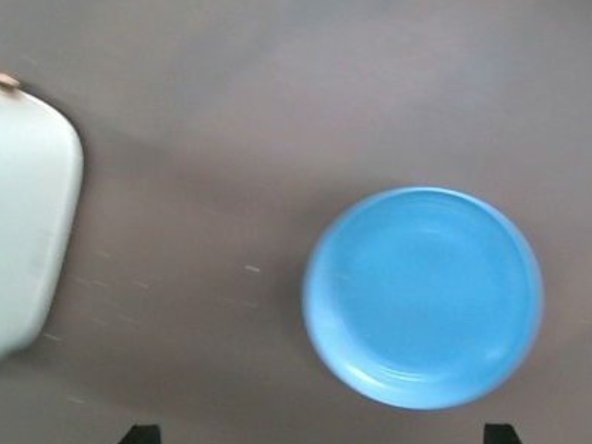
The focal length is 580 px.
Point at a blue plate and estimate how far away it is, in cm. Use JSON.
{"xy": [423, 285], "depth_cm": 51.6}
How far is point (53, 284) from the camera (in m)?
0.522
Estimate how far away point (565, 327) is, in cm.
52.7
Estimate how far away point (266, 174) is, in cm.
50.4
